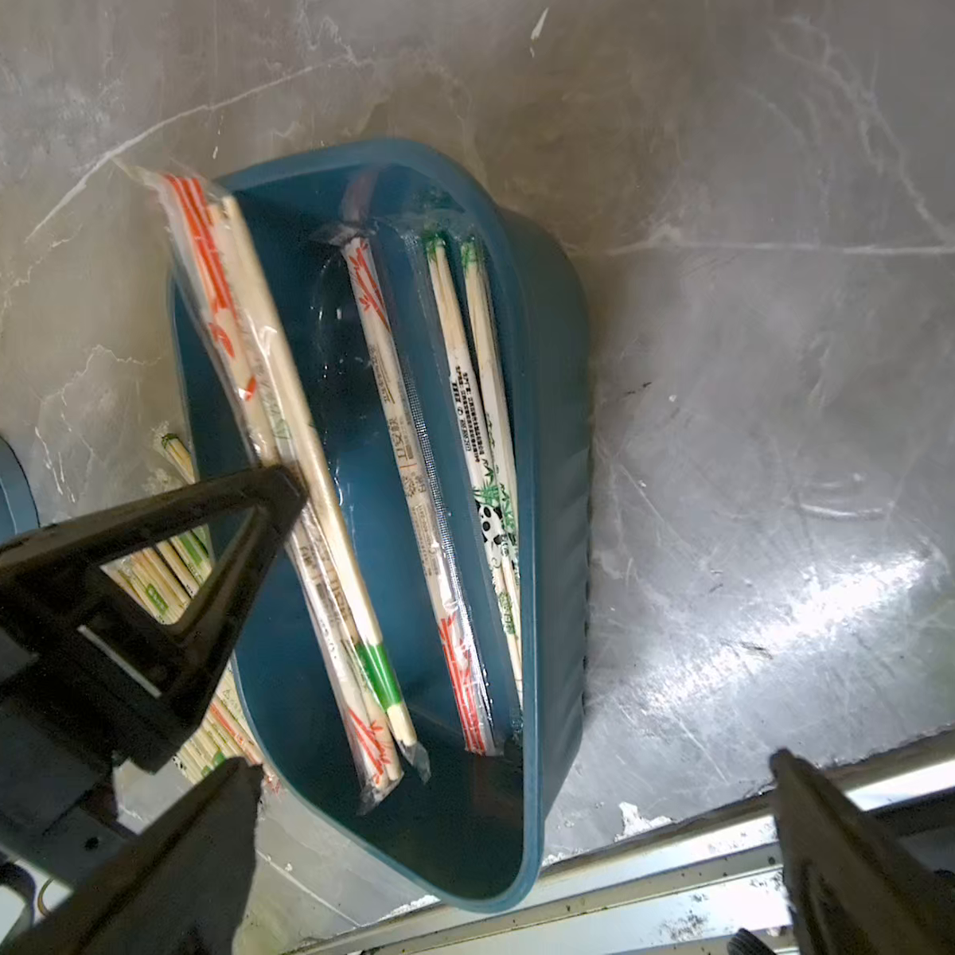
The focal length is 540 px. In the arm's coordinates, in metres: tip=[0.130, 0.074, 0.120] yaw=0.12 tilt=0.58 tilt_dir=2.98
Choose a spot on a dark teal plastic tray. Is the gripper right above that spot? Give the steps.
Dark teal plastic tray: at (458, 833)
Spot straight below the gripper: (677, 541)
Error right in the image ≈ -0.065 m
Error up in the image ≈ -0.125 m
Image right, in the arm's axes = (cos(yaw), sin(yaw)) = (cos(0.12), sin(0.12)) = (0.993, 0.120)
Image up, in the arm's axes = (-sin(yaw), cos(yaw)) = (-0.120, 0.993)
Move = error right * image right + error up * image up = -0.065 * (0.993, 0.120) + (-0.125) * (-0.120, 0.993) = (-0.050, -0.132) m
New position = tip + move = (0.130, 0.074) + (-0.050, -0.132) = (0.080, -0.058) m
Distance to move = sqrt((-0.050)^2 + (-0.132)^2) = 0.141 m
Lined up (within 0.02 m)? 0.141 >= 0.02, so no
